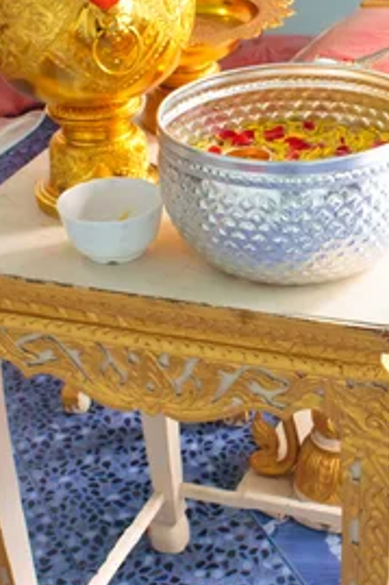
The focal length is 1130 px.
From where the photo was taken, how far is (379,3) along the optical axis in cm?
213

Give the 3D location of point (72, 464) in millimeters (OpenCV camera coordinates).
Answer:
(-194, 274, 1864)

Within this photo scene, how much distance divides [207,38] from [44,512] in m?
0.81

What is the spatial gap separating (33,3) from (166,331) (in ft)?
1.03

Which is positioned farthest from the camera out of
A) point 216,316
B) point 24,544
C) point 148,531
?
point 148,531

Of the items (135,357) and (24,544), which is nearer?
(135,357)

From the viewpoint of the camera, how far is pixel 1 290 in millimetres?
1020

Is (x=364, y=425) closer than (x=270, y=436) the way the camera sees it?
Yes

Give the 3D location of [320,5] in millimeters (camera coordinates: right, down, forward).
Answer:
(351, -803, 3120)

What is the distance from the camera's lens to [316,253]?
91 cm

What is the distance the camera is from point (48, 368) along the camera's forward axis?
106 centimetres

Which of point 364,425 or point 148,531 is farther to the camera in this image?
point 148,531

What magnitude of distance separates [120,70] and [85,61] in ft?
0.12

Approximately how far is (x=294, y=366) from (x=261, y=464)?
0.80 meters

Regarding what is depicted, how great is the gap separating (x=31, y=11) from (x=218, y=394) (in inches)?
14.8

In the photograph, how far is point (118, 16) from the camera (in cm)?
100

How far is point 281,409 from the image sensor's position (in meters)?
0.97

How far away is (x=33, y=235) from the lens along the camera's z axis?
3.52ft

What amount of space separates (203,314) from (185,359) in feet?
0.20

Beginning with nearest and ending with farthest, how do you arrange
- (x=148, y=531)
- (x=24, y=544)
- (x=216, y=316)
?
(x=216, y=316) < (x=24, y=544) < (x=148, y=531)

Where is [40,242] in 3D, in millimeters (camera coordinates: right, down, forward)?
(-142, -47, 1062)

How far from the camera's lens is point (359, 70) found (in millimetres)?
1059

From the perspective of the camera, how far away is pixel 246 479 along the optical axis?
1.71m
